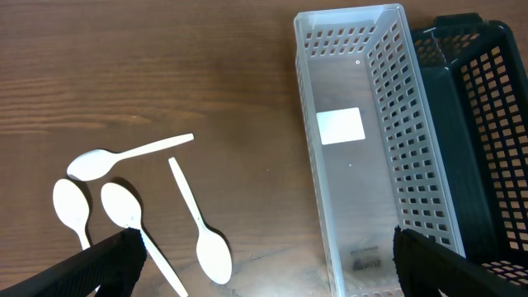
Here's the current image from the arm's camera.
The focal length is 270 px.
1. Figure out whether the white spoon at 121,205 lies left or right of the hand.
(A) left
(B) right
A
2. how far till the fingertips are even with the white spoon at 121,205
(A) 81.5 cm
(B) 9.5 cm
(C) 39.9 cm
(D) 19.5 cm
D
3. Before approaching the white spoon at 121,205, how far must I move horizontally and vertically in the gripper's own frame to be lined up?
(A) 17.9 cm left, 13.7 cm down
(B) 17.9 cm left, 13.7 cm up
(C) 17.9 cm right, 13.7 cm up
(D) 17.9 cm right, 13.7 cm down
A
